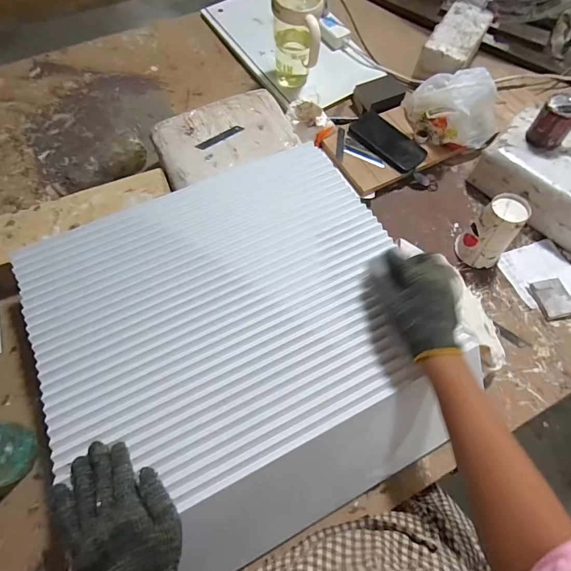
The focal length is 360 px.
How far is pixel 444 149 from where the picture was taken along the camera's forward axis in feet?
2.56

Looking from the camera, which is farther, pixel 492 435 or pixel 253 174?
pixel 253 174

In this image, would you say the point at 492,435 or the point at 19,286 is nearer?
the point at 492,435

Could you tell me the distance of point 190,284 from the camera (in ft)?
1.89

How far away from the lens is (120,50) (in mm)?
904

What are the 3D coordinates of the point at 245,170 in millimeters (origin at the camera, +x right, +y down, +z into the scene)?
(-75, -214, 662)

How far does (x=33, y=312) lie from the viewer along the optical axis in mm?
523

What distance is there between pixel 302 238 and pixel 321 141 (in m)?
0.30

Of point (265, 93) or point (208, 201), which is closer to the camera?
point (208, 201)

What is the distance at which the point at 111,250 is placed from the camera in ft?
1.87

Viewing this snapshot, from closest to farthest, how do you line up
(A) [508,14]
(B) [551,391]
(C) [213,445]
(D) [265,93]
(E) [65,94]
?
(C) [213,445]
(B) [551,391]
(D) [265,93]
(E) [65,94]
(A) [508,14]

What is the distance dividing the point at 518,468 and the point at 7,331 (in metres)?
0.78

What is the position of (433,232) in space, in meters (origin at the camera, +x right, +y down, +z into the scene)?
(0.299, -0.107, 0.718)

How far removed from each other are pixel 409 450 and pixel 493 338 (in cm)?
21.8

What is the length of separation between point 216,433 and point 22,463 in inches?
11.55

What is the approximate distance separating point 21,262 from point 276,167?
17.93 inches

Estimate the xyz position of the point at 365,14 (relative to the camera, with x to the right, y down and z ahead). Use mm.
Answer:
(227, -771, 1013)

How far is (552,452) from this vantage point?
4.016 ft

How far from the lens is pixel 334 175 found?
64.4 cm

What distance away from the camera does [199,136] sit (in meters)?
0.69

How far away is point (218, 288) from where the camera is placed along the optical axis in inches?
22.76

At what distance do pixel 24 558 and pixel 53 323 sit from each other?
1.043 feet

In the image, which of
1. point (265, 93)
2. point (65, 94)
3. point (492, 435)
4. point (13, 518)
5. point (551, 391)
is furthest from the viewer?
point (65, 94)
